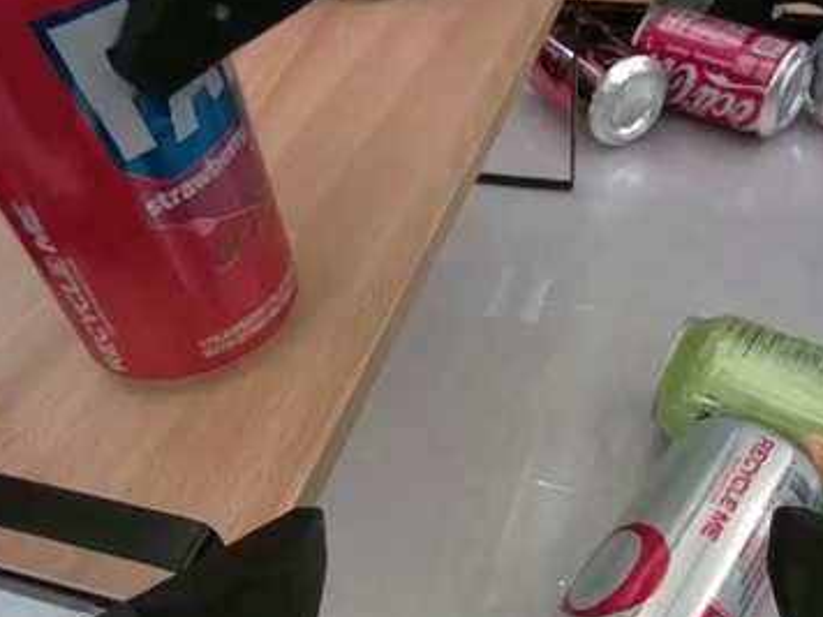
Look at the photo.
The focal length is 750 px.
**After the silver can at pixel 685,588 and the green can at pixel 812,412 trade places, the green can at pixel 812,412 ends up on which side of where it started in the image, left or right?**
left

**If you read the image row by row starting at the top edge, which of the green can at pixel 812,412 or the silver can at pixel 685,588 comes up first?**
the green can

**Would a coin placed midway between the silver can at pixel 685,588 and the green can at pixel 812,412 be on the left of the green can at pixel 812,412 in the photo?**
yes

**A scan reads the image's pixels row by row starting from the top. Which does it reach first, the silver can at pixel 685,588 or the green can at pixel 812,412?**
the green can

